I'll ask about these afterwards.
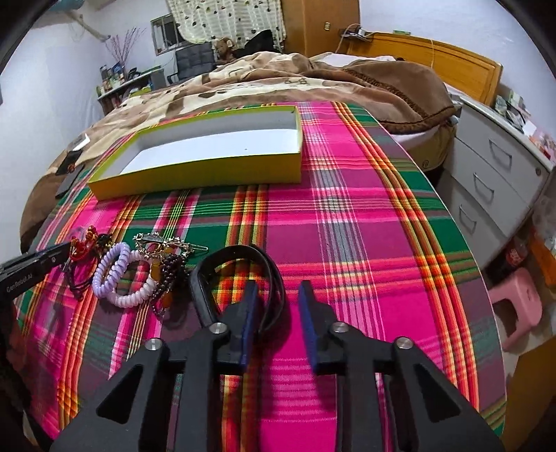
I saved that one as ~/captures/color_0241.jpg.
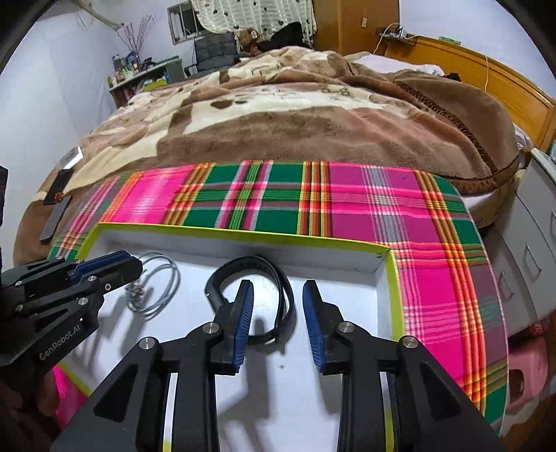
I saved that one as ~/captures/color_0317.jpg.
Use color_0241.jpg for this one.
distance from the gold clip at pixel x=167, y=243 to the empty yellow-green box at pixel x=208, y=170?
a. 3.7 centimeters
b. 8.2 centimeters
b.
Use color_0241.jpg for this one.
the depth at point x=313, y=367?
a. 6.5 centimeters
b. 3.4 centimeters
a.
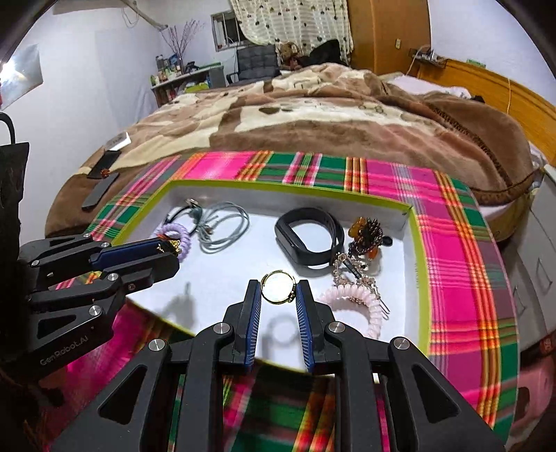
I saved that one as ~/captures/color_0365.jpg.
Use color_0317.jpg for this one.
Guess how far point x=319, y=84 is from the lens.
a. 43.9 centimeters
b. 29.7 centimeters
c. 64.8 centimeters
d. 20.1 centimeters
c.
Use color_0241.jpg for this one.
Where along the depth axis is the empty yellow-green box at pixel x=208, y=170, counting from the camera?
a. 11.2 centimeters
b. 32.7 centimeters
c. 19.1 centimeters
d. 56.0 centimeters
c.
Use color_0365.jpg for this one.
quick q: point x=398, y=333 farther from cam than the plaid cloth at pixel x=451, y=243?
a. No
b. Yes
a.
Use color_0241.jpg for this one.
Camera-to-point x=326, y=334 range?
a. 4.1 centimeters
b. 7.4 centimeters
b.
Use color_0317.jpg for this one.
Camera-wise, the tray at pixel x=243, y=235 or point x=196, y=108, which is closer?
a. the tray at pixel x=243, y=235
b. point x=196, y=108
a.
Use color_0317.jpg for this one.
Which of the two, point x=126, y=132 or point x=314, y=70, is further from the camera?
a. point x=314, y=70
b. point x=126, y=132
a.
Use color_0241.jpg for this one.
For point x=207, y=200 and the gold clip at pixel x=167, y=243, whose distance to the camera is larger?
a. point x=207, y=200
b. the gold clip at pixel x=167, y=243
a.
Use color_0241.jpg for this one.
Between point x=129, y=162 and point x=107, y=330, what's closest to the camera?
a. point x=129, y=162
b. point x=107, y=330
b.
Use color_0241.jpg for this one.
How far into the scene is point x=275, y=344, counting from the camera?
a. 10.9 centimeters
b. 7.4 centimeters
a.
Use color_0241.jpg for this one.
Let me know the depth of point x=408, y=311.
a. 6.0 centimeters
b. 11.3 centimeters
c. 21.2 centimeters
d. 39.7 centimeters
b.
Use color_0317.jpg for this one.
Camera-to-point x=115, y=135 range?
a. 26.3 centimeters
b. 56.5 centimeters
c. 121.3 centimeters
b.
